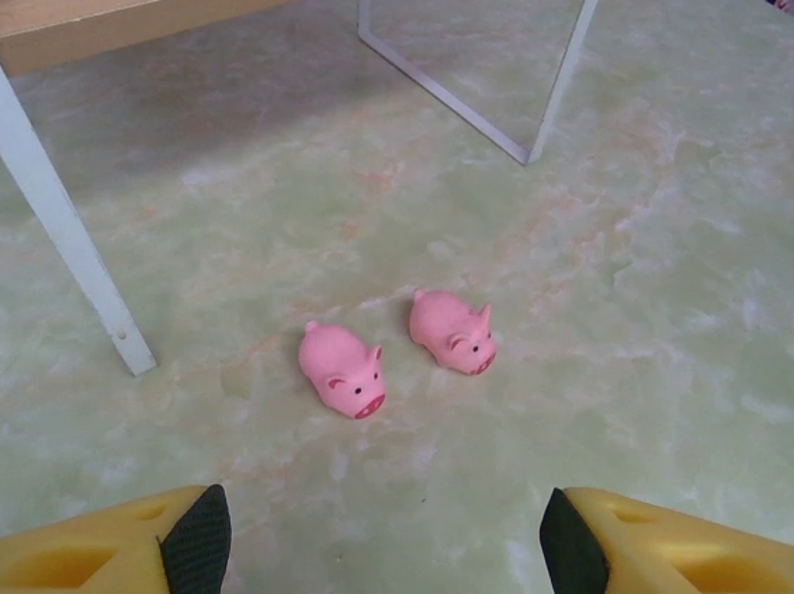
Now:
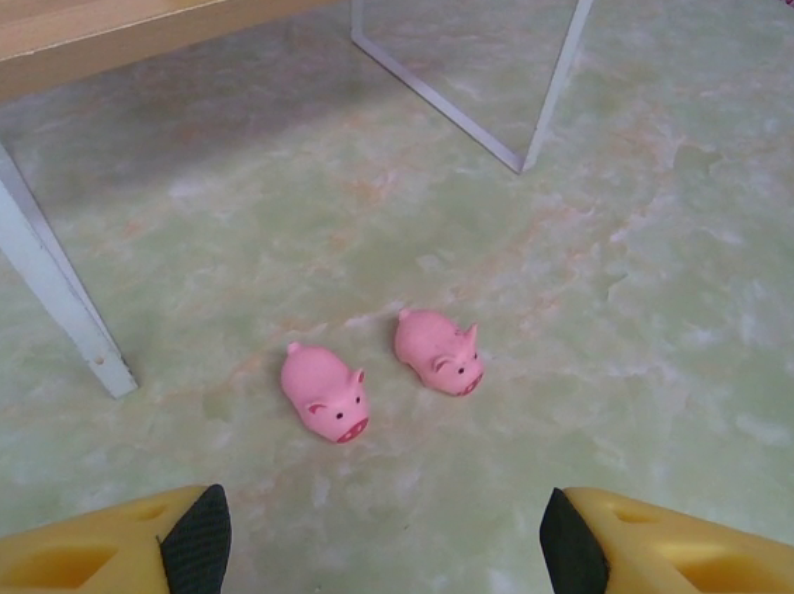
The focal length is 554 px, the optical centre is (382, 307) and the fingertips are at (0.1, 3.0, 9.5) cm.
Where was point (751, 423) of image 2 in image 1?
[755, 402]
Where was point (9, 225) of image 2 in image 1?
[47, 191]
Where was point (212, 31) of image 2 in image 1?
[245, 8]
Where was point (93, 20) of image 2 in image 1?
out of view
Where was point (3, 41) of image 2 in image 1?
[51, 8]
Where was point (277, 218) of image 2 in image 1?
[290, 205]
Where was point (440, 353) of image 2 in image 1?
[455, 331]
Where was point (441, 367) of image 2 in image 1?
[457, 344]
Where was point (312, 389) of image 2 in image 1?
[330, 365]
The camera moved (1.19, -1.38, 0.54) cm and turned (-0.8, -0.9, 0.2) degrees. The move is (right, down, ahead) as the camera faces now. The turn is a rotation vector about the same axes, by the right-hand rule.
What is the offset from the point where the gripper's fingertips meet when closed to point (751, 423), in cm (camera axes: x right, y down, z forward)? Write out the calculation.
Same point in image 1: (755, 402)
Lens distortion: small
Without the rotation = (755, 402) rotated by (0.8, 0.9, -0.2) degrees = (767, 394)
Disparity in y = 394 - 423 = -29 px
Pixels from centre = 394 - 307 = 87 px
Depth = (focal length * move down - pixels from centre * move ahead) / disparity = (554 * (-1.38) - 87 * 0.54) / (-29) = (-764.52 - 46.98) / (-29) = -811.5 / (-29) = 28.0 cm
Right of the camera ~ 18.9 cm
Down from the camera ~ 6.0 cm
Offset = (right, down, depth) - fingertips = (18.9, 6.0, 28.0) - (0.1, 3.0, 9.5) = (18.8, 3.0, 18.5) cm
Between the fingers? no
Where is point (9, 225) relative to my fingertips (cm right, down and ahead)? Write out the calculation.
Same point in image 1: (47, 191)
Lens distortion: small
Without the rotation = (47, 191) rotated by (0.8, 0.9, -0.2) degrees = (57, 185)
Disparity in x = 57 - 9 = 48 px
Pixels from centre = 57 - 382 = -325 px
Depth = (focal length * move right - pixels from centre * move ahead) / disparity = (554 * 1.19 - (-325) * 0.54) / 48 = (659.26 - (-175.5)) / 48 = 834.76 / 48 = 17.4 cm
Right of the camera ~ -11.9 cm
Down from the camera ~ -2.6 cm
Offset = (right, down, depth) - fingertips = (-11.9, -2.6, 17.4) - (0.1, 3.0, 9.5) = (-12.0, -5.6, 7.9) cm
Between the fingers? no
